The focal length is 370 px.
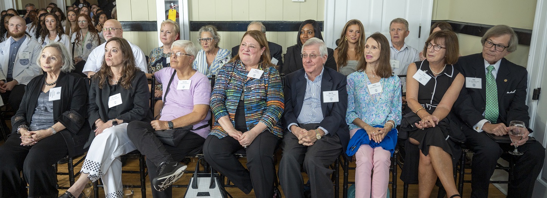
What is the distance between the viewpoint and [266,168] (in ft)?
8.18

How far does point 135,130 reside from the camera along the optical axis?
2566 mm

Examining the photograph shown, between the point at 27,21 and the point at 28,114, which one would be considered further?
the point at 27,21

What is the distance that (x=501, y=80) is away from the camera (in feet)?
9.34

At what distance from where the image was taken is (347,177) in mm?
2672

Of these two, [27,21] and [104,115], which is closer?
[104,115]

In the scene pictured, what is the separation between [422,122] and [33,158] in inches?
107

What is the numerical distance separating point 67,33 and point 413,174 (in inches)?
197

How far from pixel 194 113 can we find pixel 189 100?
15 cm

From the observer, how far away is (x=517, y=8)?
3271 millimetres

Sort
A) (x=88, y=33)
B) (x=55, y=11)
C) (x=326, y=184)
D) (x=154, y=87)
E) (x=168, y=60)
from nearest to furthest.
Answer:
(x=326, y=184)
(x=154, y=87)
(x=168, y=60)
(x=88, y=33)
(x=55, y=11)

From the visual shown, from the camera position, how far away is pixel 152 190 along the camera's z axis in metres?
2.55

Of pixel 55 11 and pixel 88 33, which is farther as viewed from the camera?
pixel 55 11

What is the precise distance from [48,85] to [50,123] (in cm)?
30

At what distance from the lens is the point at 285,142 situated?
8.64 ft

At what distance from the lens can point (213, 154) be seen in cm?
251

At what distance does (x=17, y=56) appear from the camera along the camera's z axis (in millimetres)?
4277

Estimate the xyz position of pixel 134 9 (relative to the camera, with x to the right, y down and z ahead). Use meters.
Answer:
(-1.87, -1.20, 4.95)

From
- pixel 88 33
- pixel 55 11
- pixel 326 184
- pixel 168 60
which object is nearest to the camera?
pixel 326 184

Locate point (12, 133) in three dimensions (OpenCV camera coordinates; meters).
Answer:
(-1.99, 0.26, 2.81)

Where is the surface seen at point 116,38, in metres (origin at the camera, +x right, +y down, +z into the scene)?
(-1.24, -0.48, 2.91)

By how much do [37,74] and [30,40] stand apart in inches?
17.3

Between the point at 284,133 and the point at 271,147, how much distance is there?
9.9 inches
